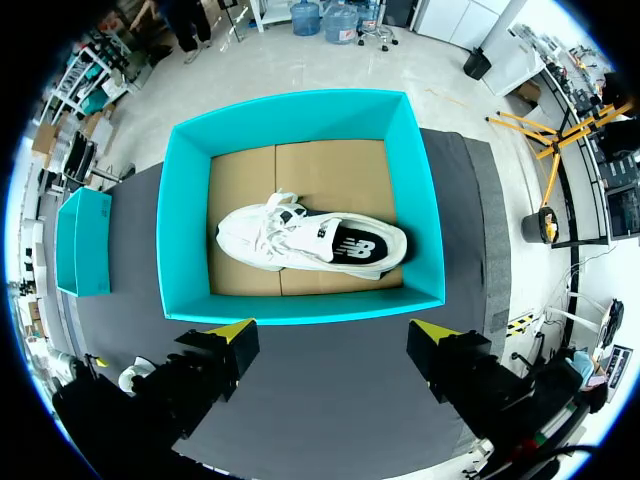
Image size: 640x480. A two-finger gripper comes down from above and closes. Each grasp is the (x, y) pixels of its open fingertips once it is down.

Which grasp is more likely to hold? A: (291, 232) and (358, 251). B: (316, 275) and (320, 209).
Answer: B

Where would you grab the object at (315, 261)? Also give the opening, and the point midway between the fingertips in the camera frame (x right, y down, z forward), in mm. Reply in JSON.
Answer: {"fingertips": [[311, 209], [318, 275]], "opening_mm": 84, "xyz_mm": [-24, -5, 264]}

